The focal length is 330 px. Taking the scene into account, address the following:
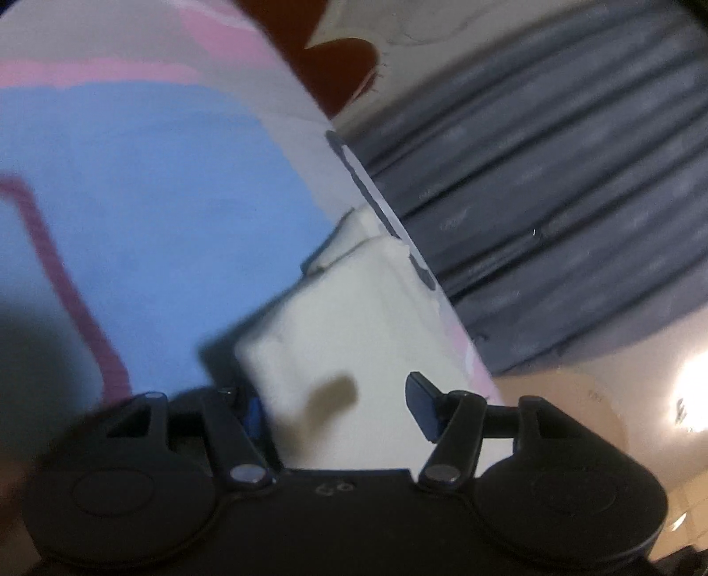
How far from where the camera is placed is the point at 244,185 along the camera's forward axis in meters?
0.19

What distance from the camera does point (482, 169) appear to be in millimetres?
1031

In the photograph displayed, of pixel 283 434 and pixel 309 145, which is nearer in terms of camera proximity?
pixel 283 434

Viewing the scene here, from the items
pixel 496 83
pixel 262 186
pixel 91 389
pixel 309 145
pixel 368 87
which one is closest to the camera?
pixel 91 389

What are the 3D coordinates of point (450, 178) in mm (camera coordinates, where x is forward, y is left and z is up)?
(1073, -367, 443)

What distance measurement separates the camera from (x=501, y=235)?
1.14 metres

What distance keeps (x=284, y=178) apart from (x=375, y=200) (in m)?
0.18

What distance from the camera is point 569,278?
1062 millimetres

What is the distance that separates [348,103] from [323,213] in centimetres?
107.4

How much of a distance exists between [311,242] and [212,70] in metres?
0.18

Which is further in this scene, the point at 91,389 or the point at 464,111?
the point at 464,111

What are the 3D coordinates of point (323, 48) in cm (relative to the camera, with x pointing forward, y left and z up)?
(100.9, 9.2, 99.9)

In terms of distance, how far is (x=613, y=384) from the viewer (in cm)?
119.8

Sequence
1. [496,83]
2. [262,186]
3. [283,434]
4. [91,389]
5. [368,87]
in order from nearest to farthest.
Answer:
[91,389] → [283,434] → [262,186] → [496,83] → [368,87]

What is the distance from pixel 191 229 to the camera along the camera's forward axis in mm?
145

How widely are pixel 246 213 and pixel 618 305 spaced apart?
1468 mm

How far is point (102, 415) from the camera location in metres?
0.08

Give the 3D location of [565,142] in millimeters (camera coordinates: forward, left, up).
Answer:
(894, -786, 580)

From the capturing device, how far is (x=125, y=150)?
12.4 cm

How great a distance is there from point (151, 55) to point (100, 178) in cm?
13.3

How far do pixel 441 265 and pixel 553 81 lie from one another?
0.86 m

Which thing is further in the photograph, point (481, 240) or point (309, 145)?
point (481, 240)

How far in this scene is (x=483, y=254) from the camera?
3.877 ft
